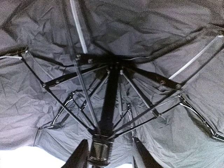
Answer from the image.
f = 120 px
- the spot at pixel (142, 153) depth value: 6.7 centimetres.
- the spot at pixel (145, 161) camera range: 5.9 centimetres.
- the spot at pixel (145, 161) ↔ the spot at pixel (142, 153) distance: 0.8 centimetres.
